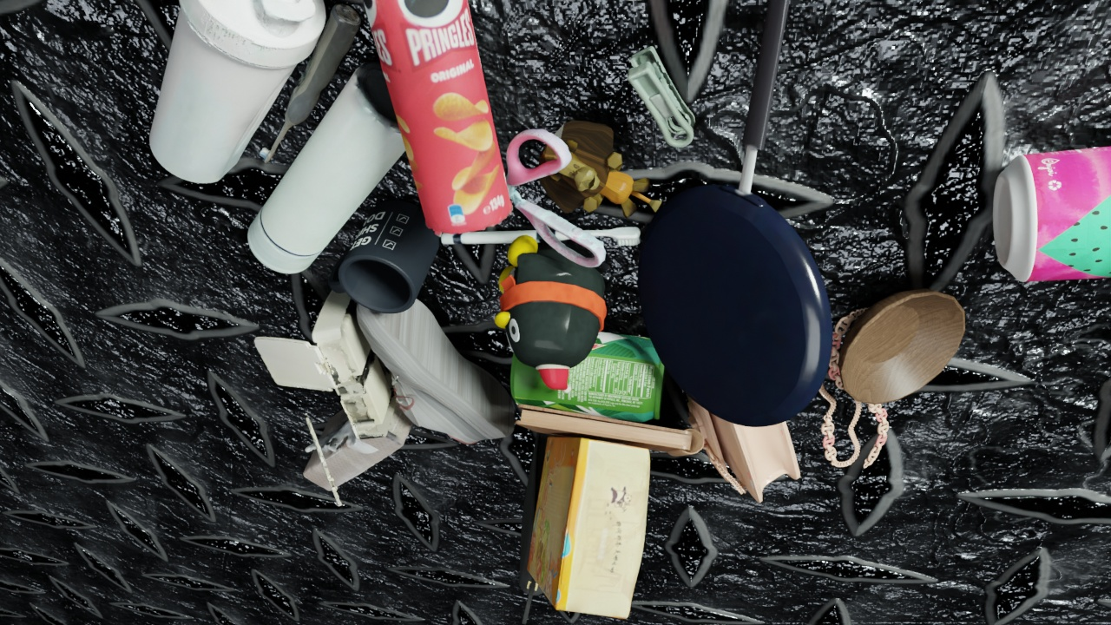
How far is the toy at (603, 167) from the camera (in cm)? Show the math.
Endpoints: (540, 181), (649, 181)
Real size ≈ 8.5 cm
Size in pixels = 649 - 540 = 109 px
Focal length ≈ 800 px
Depth = focal length · real size / size in pixels = 800 · 8.5 / 109 = 62.4 cm
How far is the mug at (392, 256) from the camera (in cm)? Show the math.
Endpoints: (416, 204), (359, 304)
Real size ≈ 10.6 cm
Size in pixels = √((416 - 359)² + (304 - 204)²) = 115 px
Depth = focal length · real size / size in pixels = 800 · 10.6 / 115 = 73.7 cm
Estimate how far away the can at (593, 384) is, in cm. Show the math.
Endpoints: (511, 362), (663, 382)
Real size ≈ 15.1 cm
Size in pixels = √((663 - 511)² + (382 - 362)²) = 153 px
Depth = focal length · real size / size in pixels = 800 · 15.1 / 153 = 79.0 cm
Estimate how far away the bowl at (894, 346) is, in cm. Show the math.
Endpoints: (843, 389), (956, 300)
Real size ≈ 12.3 cm
Size in pixels = √((956 - 843)² + (389 - 300)²) = 144 px
Depth = focal length · real size / size in pixels = 800 · 12.3 / 144 = 68.3 cm
